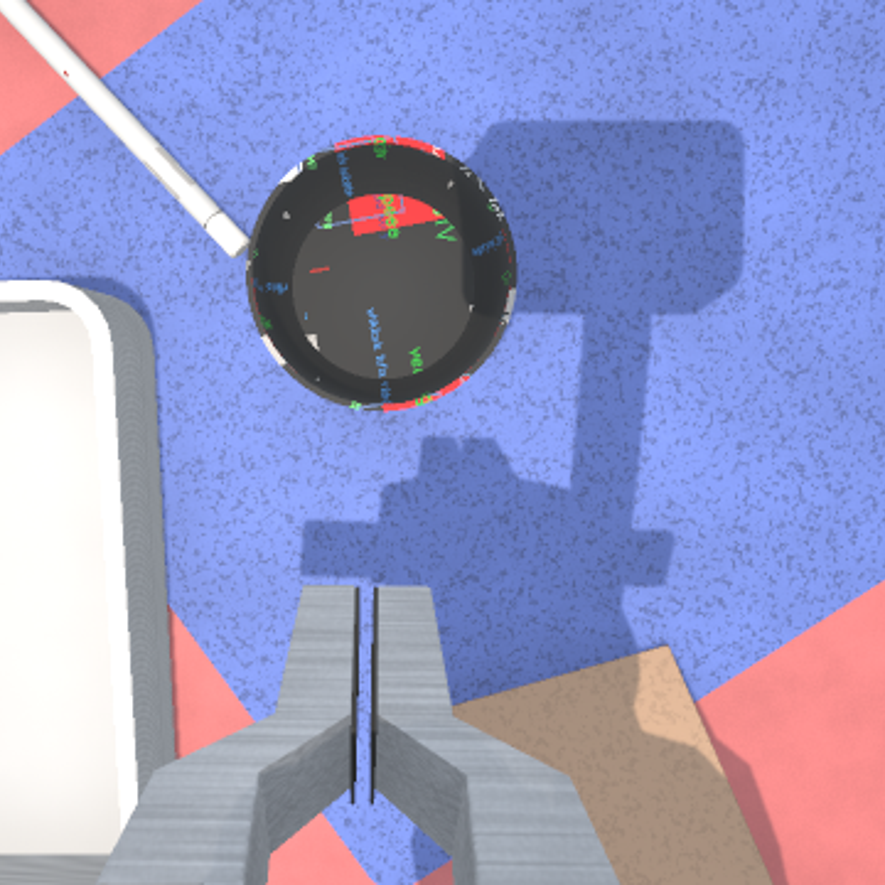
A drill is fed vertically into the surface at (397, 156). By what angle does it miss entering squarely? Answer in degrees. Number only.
83
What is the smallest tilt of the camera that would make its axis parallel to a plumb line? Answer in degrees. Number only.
6
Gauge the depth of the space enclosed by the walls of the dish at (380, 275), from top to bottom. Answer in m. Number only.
0.033
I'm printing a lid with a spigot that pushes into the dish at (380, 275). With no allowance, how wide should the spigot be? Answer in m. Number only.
0.082
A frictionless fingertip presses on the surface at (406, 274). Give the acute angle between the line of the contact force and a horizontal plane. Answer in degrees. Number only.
90
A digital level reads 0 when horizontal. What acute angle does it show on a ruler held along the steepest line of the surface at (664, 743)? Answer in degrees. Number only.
37
